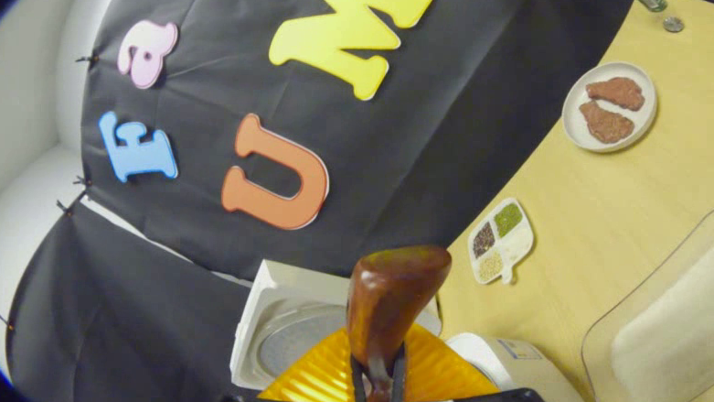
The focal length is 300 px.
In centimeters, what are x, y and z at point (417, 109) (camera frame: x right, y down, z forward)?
(13.6, -23.9, 63.6)

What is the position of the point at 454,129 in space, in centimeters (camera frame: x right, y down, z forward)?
(22.5, -18.9, 63.7)

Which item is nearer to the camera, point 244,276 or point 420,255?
point 420,255

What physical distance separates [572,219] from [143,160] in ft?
3.901

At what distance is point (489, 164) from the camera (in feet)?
2.160

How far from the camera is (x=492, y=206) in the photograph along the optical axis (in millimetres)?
659

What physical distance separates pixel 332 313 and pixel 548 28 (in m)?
0.755

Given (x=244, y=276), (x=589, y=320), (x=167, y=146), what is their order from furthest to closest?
1. (x=244, y=276)
2. (x=167, y=146)
3. (x=589, y=320)

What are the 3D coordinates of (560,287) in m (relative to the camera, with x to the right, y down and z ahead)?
(0.311, 0.149, 0.352)

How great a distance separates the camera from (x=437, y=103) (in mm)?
617

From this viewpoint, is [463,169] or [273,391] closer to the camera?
[273,391]

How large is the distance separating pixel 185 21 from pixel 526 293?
1129mm

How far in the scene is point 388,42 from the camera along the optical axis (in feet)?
1.872

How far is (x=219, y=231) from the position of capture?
893 millimetres

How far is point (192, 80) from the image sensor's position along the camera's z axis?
67.7 centimetres

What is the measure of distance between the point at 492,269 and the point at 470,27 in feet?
1.944

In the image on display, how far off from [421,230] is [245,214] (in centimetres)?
52.3

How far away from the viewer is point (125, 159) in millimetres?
814

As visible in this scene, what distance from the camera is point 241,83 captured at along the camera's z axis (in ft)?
2.206

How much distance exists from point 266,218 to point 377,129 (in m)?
0.438

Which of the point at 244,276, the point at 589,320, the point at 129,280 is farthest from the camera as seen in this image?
the point at 244,276

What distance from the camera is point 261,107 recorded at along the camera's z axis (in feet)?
2.288
